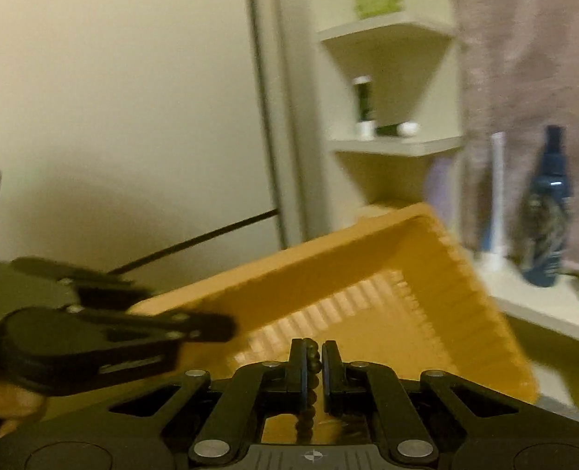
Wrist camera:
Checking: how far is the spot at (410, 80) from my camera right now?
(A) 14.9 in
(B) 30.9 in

A

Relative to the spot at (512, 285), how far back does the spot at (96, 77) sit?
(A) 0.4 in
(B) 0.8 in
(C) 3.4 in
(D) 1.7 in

C

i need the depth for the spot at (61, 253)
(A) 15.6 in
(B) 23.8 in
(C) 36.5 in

A

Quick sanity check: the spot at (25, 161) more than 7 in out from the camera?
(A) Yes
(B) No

A

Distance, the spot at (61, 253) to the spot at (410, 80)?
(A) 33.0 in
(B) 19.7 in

B

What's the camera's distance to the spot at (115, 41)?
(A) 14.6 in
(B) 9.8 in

A

